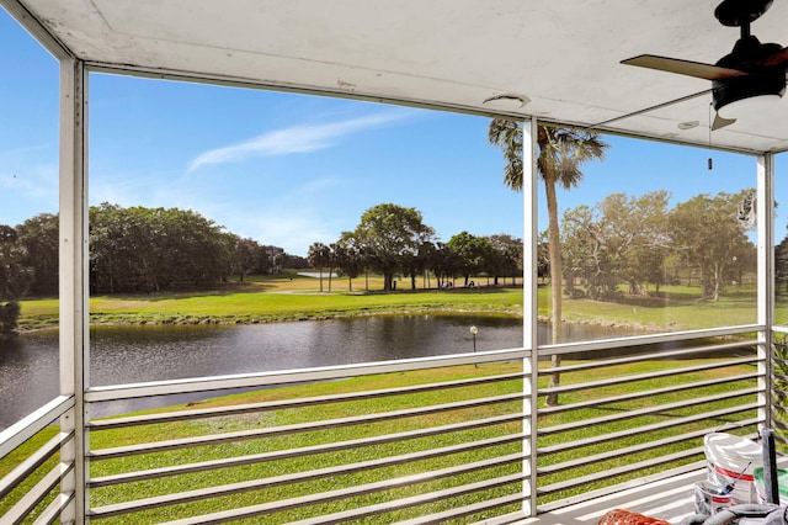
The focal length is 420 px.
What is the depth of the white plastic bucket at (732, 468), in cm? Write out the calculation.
Opposite edges: (733, 434), (734, 499)
Physical size ~ 20.2 cm
Apparent size = sqrt((734 - 733)**2 + (499 - 434)**2) = 65 px
Depth = focal length * physical size / apparent size = 420 * 20.2 / 65 = 130.5 cm
